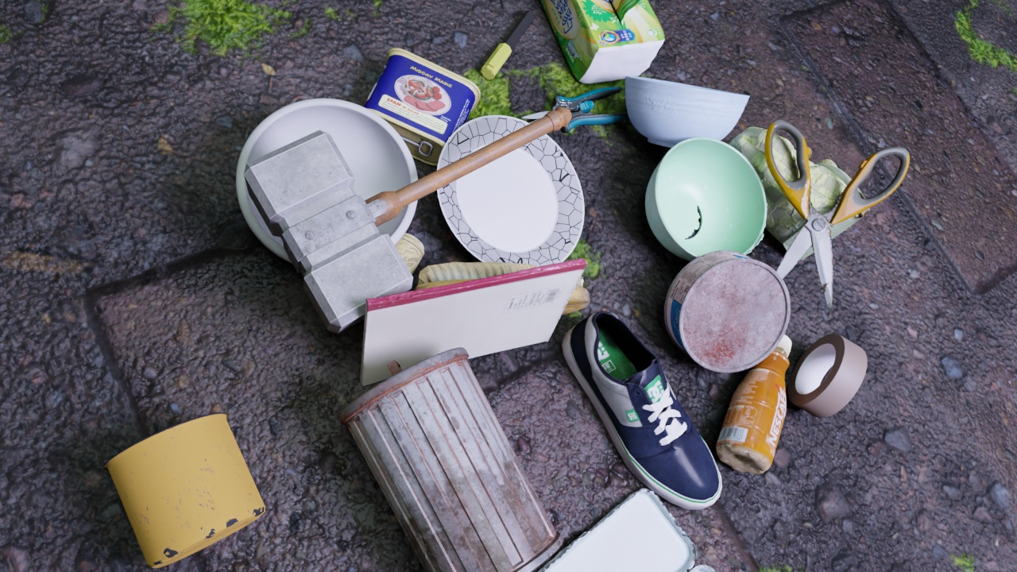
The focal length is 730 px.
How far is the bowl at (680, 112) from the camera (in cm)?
89.9
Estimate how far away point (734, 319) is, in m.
0.789
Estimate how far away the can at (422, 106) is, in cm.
83.0
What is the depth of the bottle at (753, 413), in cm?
81.5
